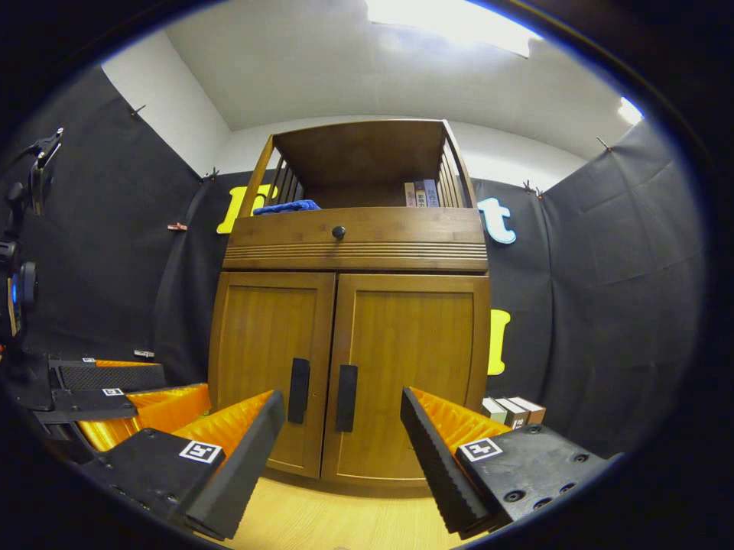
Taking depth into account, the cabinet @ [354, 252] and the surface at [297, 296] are 6 in apart.
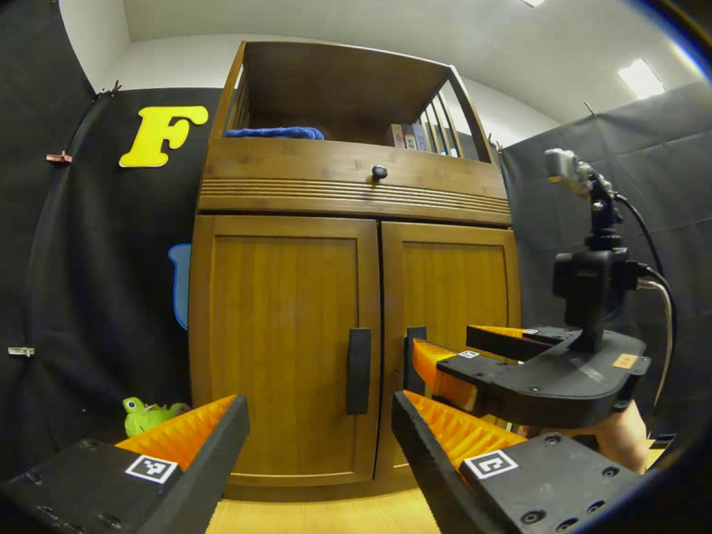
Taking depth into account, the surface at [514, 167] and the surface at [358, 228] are 54 in apart.
